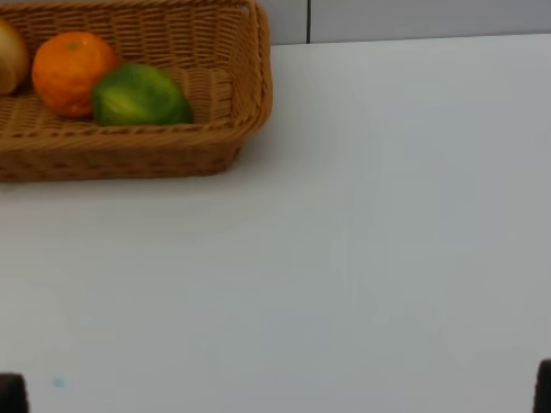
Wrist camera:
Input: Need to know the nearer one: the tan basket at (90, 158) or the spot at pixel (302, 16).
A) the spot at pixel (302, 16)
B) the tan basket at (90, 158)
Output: B
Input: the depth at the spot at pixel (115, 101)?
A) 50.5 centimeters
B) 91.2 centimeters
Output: A
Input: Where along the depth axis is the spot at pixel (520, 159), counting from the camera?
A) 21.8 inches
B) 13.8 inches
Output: A
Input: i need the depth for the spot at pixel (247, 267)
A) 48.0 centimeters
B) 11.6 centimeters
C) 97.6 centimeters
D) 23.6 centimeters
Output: A
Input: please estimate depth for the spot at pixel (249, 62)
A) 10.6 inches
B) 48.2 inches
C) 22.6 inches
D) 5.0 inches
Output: C
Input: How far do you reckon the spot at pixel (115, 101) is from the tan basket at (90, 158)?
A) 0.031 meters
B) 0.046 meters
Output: B
